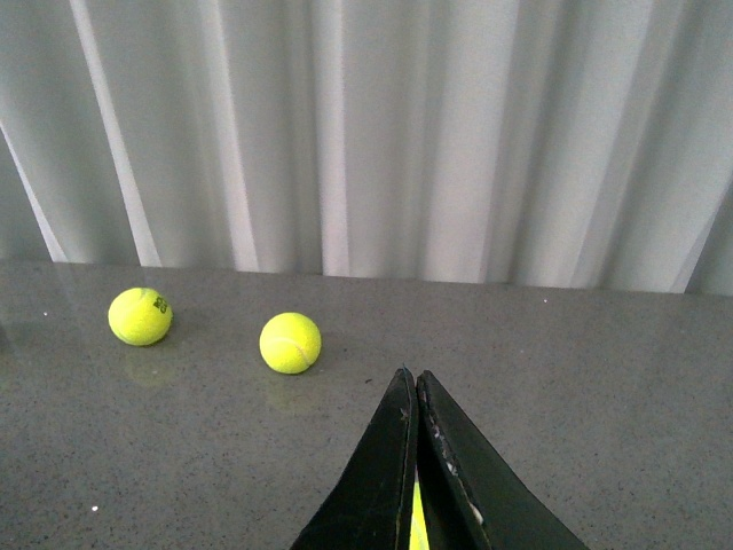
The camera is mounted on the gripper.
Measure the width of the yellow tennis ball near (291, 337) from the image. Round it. about 7 centimetres
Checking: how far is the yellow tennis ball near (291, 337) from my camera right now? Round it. about 49 centimetres
